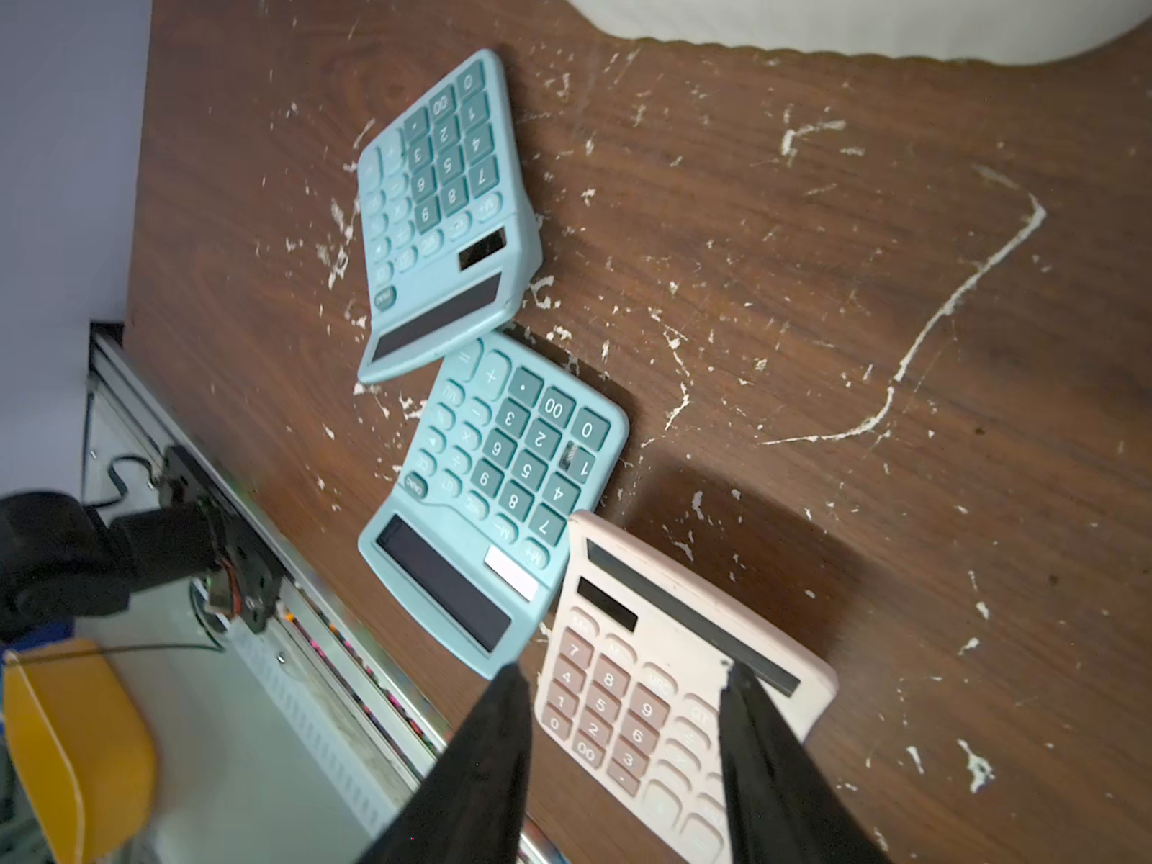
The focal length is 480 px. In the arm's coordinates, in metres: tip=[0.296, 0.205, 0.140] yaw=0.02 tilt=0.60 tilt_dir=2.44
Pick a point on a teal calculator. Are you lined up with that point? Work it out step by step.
Teal calculator: pixel (450, 229)
Where the gripper would land, going straight down: (762, 521)
Error right in the image: about -0.155 m
Error up in the image: about 0.130 m
Image right, in the arm's axes = (cos(yaw), sin(yaw)) = (cos(0.02), sin(0.02)) = (1.000, 0.020)
Image up, in the arm's axes = (-sin(yaw), cos(yaw)) = (-0.020, 1.000)
Move = error right * image right + error up * image up = -0.155 * (1.000, 0.020) + 0.130 * (-0.020, 1.000) = (-0.158, 0.127) m
New position = tip + move = (0.296, 0.205) + (-0.158, 0.127) = (0.138, 0.332) m
Distance to move = sqrt((-0.158)^2 + 0.127^2) = 0.203 m
Lined up (within 0.02 m)? 0.203 >= 0.02, so no
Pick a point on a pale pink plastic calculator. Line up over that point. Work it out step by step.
Pale pink plastic calculator: pixel (651, 631)
Where the gripper would land, going straight down: (762, 521)
Error right in the image: about -0.040 m
Error up in the image: about -0.043 m
Image right, in the arm's axes = (cos(yaw), sin(yaw)) = (cos(0.02), sin(0.02)) = (1.000, 0.020)
Image up, in the arm's axes = (-sin(yaw), cos(yaw)) = (-0.020, 1.000)
Move = error right * image right + error up * image up = -0.040 * (1.000, 0.020) + (-0.043) * (-0.020, 1.000) = (-0.039, -0.044) m
New position = tip + move = (0.296, 0.205) + (-0.039, -0.044) = (0.257, 0.161) m
Distance to move = sqrt((-0.039)^2 + (-0.044)^2) = 0.059 m
Lined up before moving (within 0.02 m)? 0.059 >= 0.02, so no
